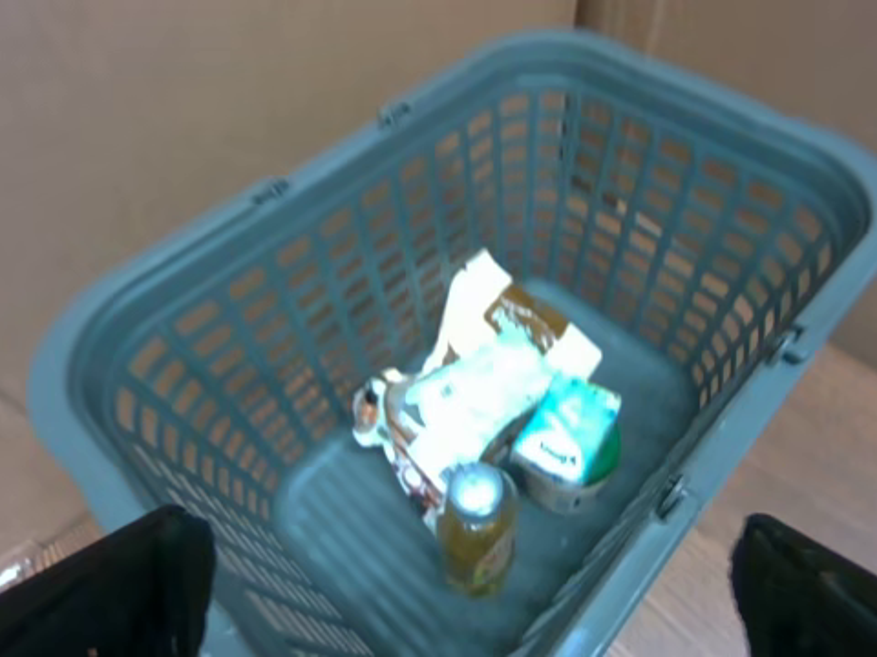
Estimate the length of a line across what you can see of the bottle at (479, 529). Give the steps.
Physical size ≈ 4.6 cm
Opposite edges: (437, 526), (513, 533)
Size in pixels = √((513 - 437)² + (533 - 526)²) = 76 px
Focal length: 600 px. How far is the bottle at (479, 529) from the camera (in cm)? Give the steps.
Distance from the camera = focal length × physical size / size in pixels = 600 × 4.6 / 76 = 36.3 cm
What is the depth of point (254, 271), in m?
0.373
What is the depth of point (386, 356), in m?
0.529
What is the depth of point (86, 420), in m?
0.276
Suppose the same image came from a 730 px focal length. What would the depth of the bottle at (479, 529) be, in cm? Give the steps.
Distance from the camera = focal length × physical size / size in pixels = 730 × 4.6 / 76 = 44.2 cm
